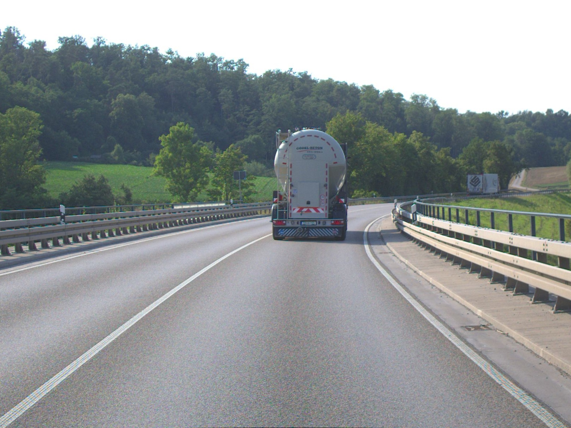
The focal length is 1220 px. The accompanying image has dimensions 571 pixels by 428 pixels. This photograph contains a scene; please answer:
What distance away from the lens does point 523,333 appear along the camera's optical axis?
12183 millimetres

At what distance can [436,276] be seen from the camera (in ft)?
65.6

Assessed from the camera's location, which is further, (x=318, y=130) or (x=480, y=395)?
(x=318, y=130)

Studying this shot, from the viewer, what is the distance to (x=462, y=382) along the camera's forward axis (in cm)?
912

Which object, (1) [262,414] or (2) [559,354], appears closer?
(1) [262,414]

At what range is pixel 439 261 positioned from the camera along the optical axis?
75.0 ft

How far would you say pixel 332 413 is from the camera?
7812mm

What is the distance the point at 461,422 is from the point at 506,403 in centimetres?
98

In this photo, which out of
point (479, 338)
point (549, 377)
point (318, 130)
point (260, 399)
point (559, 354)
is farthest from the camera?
point (318, 130)

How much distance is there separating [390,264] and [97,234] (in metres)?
13.9

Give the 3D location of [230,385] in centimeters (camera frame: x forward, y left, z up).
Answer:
(883, 40, -123)

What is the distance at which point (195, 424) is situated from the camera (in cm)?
738

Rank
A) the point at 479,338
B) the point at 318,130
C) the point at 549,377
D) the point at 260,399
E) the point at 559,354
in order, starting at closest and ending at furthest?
1. the point at 260,399
2. the point at 549,377
3. the point at 559,354
4. the point at 479,338
5. the point at 318,130

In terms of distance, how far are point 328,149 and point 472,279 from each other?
23.3 metres

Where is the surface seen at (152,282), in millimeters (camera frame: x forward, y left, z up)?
(18722, 2033, -1039)

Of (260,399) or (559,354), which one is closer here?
(260,399)

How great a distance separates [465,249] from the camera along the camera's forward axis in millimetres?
24562

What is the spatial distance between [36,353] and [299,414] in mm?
3544

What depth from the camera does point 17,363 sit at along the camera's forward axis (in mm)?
9874

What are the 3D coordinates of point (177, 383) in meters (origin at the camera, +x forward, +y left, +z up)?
(9.11, 0.80, -1.25)

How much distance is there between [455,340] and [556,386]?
258 centimetres

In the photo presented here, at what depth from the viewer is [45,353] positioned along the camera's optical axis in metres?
10.5

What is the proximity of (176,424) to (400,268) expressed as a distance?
14776mm
